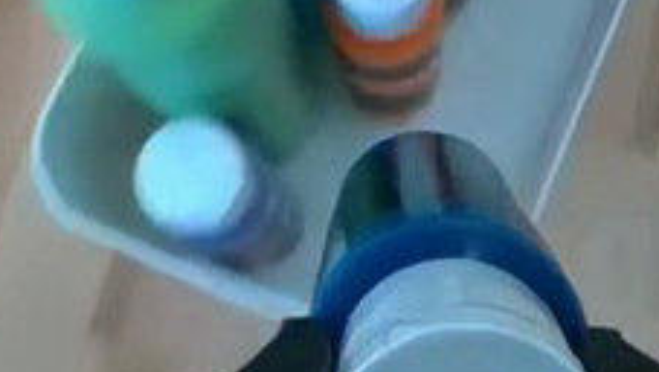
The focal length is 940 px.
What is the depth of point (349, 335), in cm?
10.1
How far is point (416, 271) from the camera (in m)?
0.109
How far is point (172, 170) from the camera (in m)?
0.233
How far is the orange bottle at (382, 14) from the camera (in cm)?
25.0
